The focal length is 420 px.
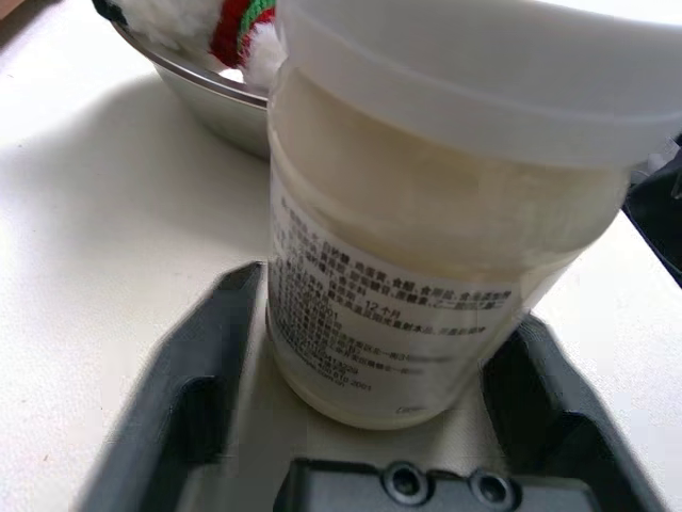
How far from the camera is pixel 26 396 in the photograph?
3.56 inches

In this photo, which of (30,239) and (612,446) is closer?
(612,446)

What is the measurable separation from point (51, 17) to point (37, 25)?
1.1cm

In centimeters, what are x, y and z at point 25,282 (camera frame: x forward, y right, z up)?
(11.1, -8.4, -0.7)

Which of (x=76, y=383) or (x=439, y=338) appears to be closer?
(x=439, y=338)

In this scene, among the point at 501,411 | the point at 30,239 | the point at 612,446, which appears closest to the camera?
the point at 612,446

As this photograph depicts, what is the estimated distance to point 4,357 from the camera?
0.313 feet

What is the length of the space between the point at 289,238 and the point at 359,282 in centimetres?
1.3

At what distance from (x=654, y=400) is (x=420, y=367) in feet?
0.292

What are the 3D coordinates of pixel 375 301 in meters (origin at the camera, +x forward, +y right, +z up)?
(0.062, 0.005, -0.006)

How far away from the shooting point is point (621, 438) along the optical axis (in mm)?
64

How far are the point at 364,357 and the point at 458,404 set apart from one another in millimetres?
42

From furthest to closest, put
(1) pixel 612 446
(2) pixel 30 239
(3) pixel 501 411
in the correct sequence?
(2) pixel 30 239
(3) pixel 501 411
(1) pixel 612 446

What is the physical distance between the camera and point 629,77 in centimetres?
4.5

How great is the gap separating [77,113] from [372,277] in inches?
6.77

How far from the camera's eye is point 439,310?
6.2 cm

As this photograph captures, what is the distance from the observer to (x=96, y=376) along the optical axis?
96mm

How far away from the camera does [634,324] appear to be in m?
0.138

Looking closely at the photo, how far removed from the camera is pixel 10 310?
0.341 feet

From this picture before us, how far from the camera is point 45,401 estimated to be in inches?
3.55

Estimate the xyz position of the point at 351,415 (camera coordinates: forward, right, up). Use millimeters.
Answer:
(84, 2, -32)

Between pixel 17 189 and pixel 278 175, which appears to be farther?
pixel 17 189
